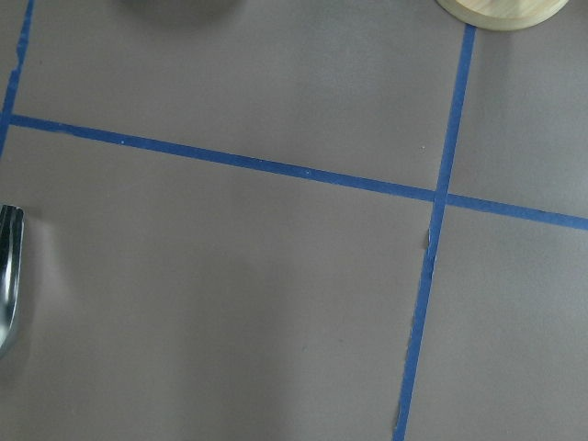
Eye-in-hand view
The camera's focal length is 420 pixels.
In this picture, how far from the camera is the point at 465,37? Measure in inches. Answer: 15.0 in
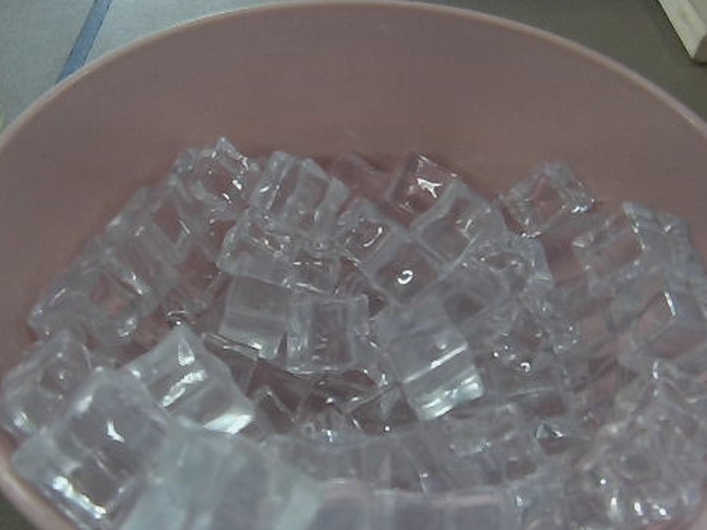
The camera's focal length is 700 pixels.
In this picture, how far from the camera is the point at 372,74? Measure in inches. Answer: 9.8 in
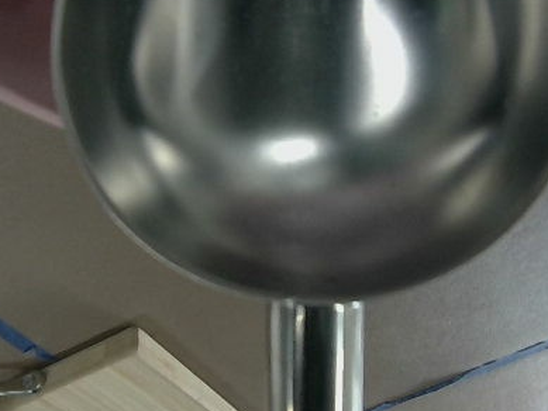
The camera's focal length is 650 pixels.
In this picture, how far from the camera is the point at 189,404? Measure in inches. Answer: 15.0 in
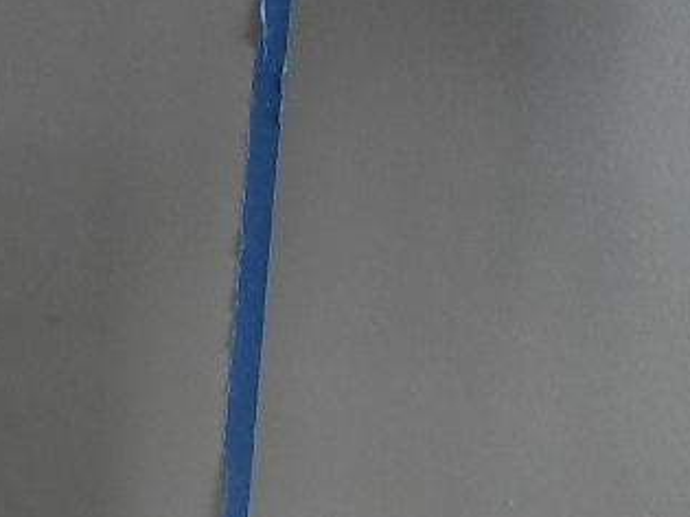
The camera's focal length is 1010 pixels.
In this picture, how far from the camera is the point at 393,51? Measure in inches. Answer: 13.0 in
